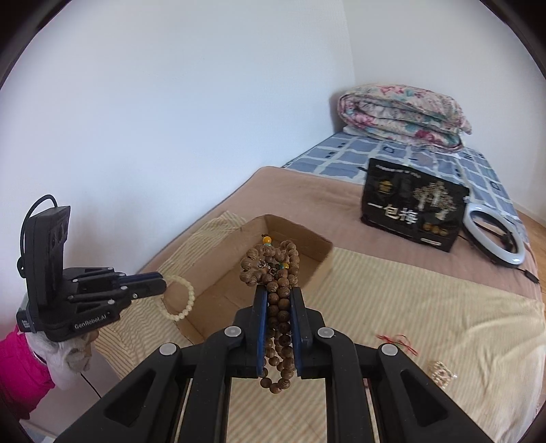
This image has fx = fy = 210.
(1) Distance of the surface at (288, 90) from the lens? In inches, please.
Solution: 27.1 inches
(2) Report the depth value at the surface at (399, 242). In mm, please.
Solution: 397 millimeters
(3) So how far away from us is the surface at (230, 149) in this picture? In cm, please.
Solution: 58.8 centimeters
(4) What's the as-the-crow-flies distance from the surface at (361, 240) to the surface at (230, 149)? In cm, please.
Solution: 45.1 centimeters
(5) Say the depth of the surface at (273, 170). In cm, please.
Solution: 69.6 centimeters
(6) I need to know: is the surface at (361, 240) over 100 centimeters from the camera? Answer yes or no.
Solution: no
